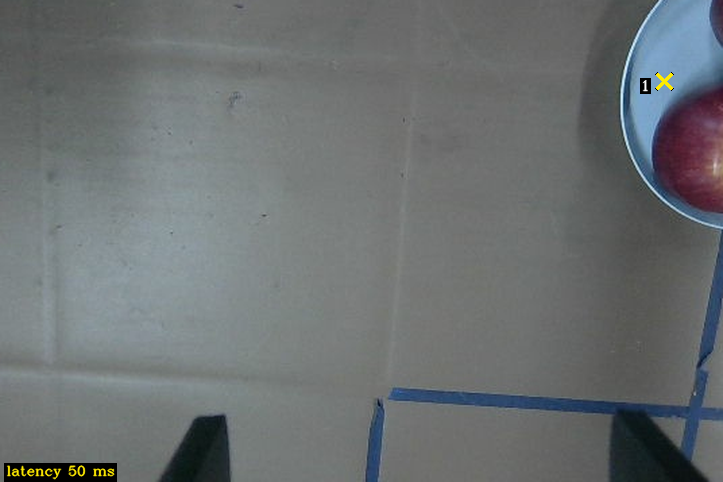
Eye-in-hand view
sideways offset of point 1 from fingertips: 18.2 cm right
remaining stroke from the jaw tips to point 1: 27.0 cm
